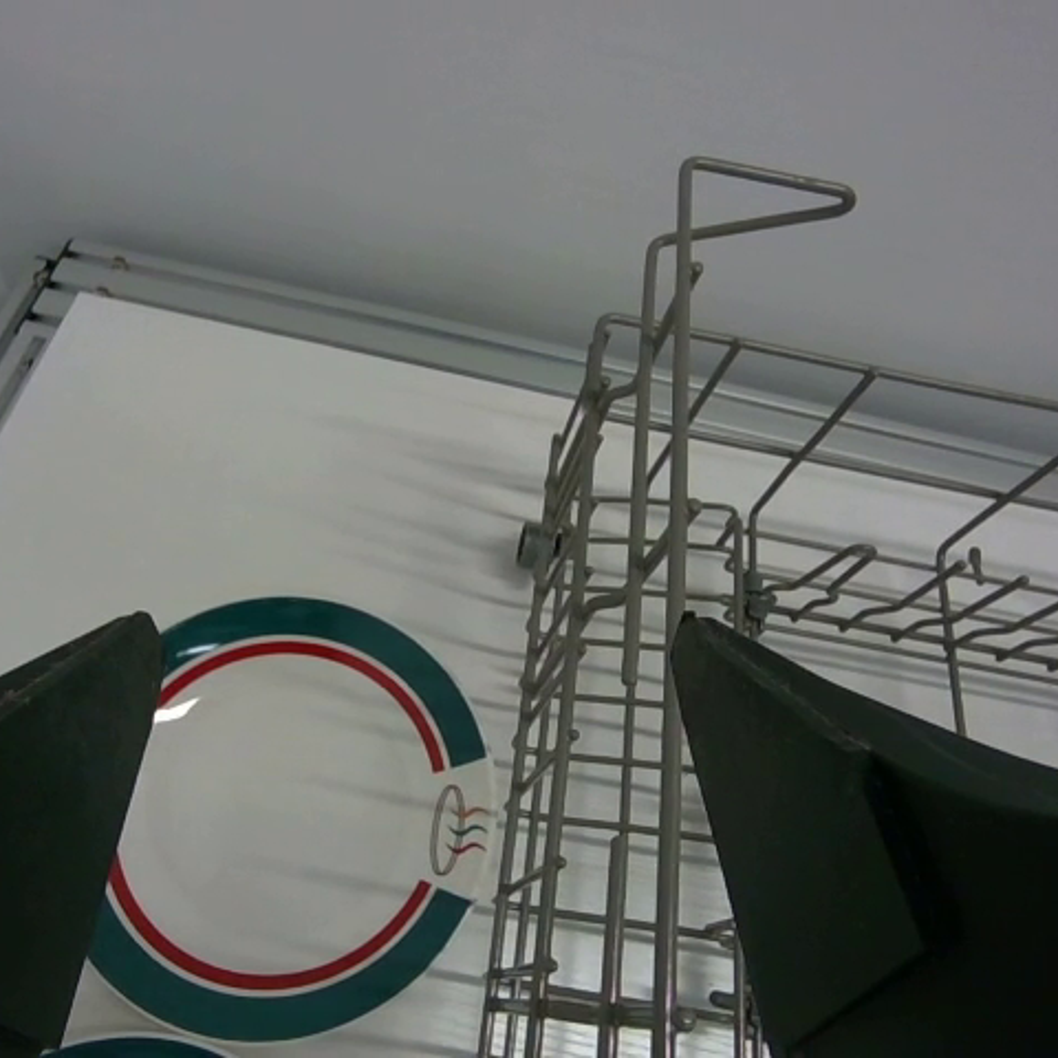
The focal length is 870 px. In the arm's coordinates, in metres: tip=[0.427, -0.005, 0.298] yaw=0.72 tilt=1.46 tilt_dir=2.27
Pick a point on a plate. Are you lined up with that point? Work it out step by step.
Plate: at (303, 858)
Spot straight below the gripper: (351, 920)
Offset right in the image ≈ -0.024 m
Offset up in the image ≈ 0.026 m
Image right, in the arm's axes = (cos(yaw), sin(yaw)) = (cos(0.72), sin(0.72)) = (0.752, 0.659)
Image up, in the arm's axes = (-sin(yaw), cos(yaw)) = (-0.659, 0.752)
Move = offset right * image right + offset up * image up = -0.024 * (0.752, 0.659) + 0.026 * (-0.659, 0.752) = (-0.035, 0.004) m
Target = tip + move = (0.427, -0.005) + (-0.035, 0.004) = (0.392, -0.001) m
Length of the move = sqrt((-0.035)^2 + 0.004^2) = 0.035 m
Lined up (within 0.02 m)? 0.035 >= 0.02, so no
